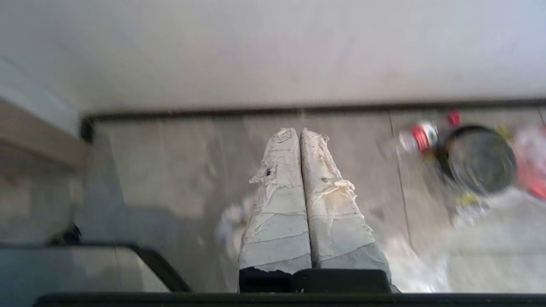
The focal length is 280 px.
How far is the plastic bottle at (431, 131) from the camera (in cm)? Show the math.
Real span ≈ 21.1 cm
Edge pixels: (384, 155), (459, 118)
Span in pixels = √((459 − 384)² + (155 − 118)²) = 84 px
Distance from the camera = focal length × real span ÷ span in pixels = 280 × 21.1 ÷ 84 = 70.3 cm
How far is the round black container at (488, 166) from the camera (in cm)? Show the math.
Real span ≈ 18.3 cm
Edge pixels: (447, 136), (511, 183)
Span in pixels = √((511 − 447)² + (183 − 136)²) = 79 px
Distance from the camera = focal length × real span ÷ span in pixels = 280 × 18.3 ÷ 79 = 64.9 cm
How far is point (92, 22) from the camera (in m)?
0.431
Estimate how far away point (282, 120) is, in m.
0.743
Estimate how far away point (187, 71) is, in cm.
56.4
